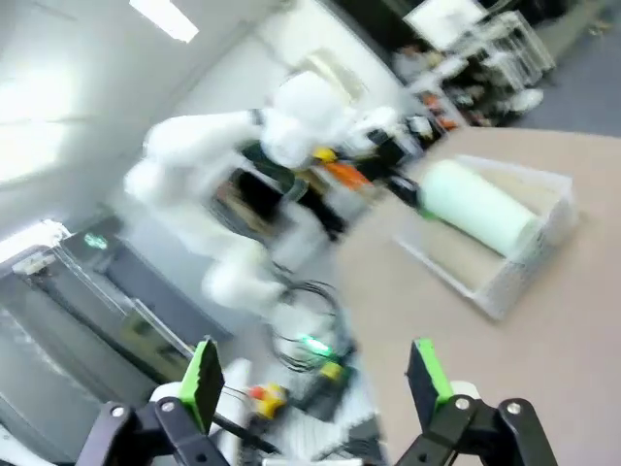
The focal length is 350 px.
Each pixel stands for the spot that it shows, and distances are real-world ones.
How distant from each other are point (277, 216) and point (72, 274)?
2574 millimetres

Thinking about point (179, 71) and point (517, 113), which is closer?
point (517, 113)

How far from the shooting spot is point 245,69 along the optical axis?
375.1 centimetres

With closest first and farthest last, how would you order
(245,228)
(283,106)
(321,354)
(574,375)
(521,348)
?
(574,375) → (521,348) → (283,106) → (321,354) → (245,228)

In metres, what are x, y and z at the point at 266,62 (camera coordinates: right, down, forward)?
(-0.542, -2.135, 3.739)

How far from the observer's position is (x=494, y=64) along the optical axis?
8.048 ft

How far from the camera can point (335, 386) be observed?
2.680ft

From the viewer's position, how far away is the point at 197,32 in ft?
8.917

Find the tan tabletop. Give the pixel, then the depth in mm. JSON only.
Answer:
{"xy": [543, 359], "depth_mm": 314}

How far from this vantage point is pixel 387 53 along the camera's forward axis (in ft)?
12.214

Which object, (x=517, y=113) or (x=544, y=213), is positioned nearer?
(x=544, y=213)

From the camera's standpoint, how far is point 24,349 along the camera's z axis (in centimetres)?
199.8

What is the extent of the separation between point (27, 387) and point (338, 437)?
8.372ft

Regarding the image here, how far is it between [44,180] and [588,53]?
5.079 m

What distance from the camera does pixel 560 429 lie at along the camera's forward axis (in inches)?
9.48

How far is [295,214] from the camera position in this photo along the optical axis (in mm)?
4284

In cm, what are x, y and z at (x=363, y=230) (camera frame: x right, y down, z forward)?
(15.2, -4.1, 104.1)

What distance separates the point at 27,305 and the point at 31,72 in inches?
77.12
